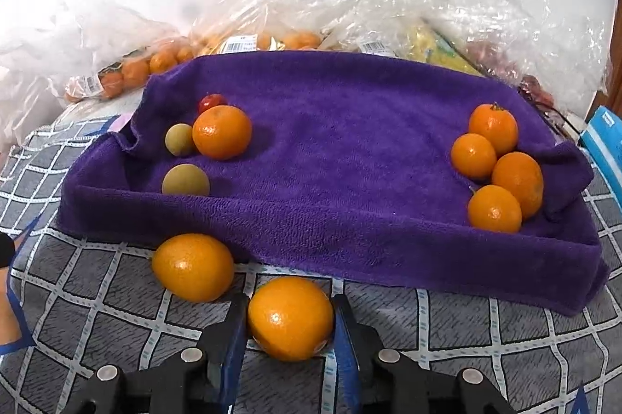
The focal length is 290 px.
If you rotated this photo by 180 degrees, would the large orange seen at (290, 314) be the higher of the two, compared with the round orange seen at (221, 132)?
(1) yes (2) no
1
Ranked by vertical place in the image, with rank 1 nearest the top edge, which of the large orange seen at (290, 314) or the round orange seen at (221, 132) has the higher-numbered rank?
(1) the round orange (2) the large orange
2
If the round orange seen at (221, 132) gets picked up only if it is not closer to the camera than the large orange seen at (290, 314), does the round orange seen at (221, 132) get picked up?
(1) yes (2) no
1
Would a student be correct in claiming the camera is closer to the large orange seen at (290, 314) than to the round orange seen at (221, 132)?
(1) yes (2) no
1
